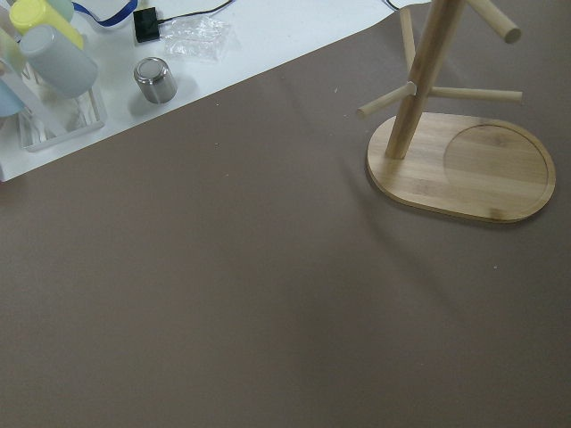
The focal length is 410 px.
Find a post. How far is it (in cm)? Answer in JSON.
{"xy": [444, 13], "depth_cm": 31.2}
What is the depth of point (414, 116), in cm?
42.8
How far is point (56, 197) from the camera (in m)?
0.53
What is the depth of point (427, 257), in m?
0.47
